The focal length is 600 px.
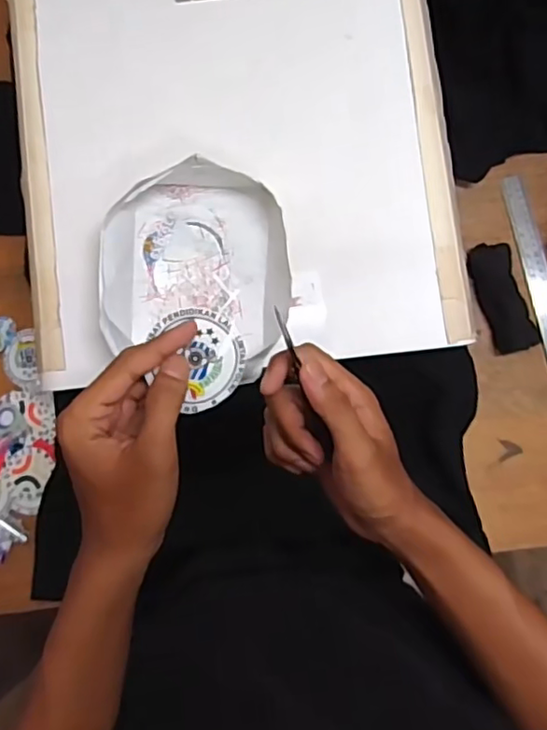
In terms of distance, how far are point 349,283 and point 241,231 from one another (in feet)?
0.361

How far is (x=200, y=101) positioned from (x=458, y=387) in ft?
1.351

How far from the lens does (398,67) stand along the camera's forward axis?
0.560 metres

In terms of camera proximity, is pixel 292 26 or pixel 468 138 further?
pixel 468 138

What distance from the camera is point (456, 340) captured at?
1.842ft

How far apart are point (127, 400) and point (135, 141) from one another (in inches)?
11.51

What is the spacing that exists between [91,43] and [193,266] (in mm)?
243

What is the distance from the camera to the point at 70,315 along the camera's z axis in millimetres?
540

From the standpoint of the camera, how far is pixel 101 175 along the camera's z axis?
1.785 ft

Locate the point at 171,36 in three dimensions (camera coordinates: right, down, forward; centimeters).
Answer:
(-9.8, -31.7, 55.2)

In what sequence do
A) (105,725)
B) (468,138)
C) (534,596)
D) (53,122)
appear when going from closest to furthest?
(105,725) → (53,122) → (468,138) → (534,596)

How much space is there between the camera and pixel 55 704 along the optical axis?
1.170 feet

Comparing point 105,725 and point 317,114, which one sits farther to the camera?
point 317,114

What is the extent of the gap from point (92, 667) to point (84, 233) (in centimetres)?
35.2

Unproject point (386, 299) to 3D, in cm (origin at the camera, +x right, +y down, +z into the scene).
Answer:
(10.3, -6.2, 55.9)

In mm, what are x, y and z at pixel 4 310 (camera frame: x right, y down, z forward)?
(-326, -66, 708)

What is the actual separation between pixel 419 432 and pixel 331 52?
40.2 cm

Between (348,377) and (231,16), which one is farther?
(231,16)

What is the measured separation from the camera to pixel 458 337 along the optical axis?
0.561 meters

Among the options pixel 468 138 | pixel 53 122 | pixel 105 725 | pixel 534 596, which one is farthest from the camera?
pixel 534 596

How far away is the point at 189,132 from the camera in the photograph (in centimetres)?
55.1

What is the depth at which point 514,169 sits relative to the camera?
0.742 metres

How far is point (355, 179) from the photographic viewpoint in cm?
55.9
